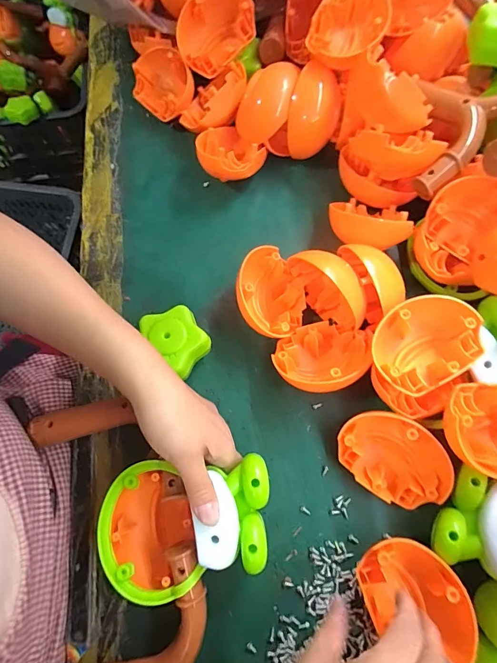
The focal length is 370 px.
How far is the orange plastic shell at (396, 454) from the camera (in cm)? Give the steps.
Opposite edges: (344, 423), (450, 496)
Actual span ≈ 10.9 cm
Span in pixels = sqrt((450 - 344)^2 + (496 - 423)^2) = 129 px
Distance = focal length * actual span / span in pixels = 370 * 10.9 / 129 = 31.3 cm
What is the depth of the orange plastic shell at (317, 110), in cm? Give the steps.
Opposite edges: (321, 63), (297, 159)
Actual span ≈ 10.9 cm
Span in pixels = sqrt((321 - 297)^2 + (159 - 63)^2) = 99 px
Distance = focal length * actual span / span in pixels = 370 * 10.9 / 99 = 40.7 cm
